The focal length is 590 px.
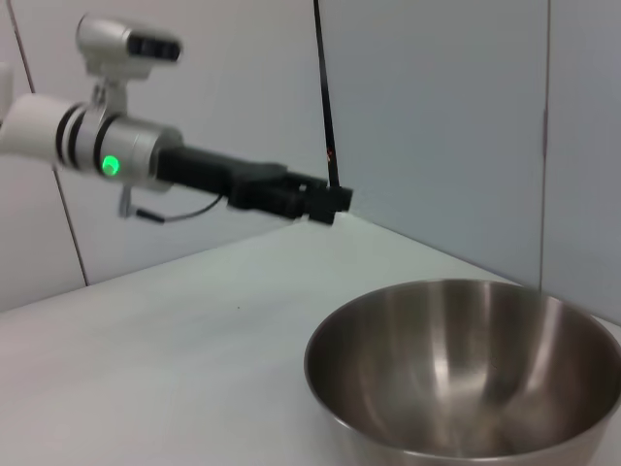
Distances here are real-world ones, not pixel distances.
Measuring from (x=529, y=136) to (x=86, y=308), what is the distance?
22.30 inches

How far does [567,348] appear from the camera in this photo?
1.498 feet

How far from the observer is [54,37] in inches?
28.27

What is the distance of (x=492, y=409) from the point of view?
483 mm

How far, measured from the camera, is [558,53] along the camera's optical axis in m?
0.550

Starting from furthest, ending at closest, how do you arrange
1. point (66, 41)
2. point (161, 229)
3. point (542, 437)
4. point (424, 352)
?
point (161, 229) > point (66, 41) > point (424, 352) > point (542, 437)

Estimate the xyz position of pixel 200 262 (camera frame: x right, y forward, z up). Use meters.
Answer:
(-0.170, 0.857, -0.041)

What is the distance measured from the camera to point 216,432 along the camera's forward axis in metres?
0.503

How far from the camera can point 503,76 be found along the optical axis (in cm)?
61.5

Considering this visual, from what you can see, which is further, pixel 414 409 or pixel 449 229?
pixel 449 229

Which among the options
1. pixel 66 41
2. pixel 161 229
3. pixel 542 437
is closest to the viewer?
pixel 542 437

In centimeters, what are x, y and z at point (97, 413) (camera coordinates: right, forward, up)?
(-20.2, 54.5, -16.4)

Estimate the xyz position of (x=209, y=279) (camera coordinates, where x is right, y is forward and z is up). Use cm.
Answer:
(-14.7, 80.2, -6.1)

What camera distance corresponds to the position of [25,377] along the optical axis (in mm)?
616

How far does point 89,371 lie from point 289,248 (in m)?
0.349

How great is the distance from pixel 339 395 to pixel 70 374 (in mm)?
310

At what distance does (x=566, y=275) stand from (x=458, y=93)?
234 mm

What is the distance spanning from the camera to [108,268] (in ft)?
2.722

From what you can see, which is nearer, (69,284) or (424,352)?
(424,352)

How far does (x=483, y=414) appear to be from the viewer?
0.482m

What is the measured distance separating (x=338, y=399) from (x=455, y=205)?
1.200ft

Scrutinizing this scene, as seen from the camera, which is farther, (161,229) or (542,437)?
(161,229)

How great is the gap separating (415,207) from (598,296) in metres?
0.282
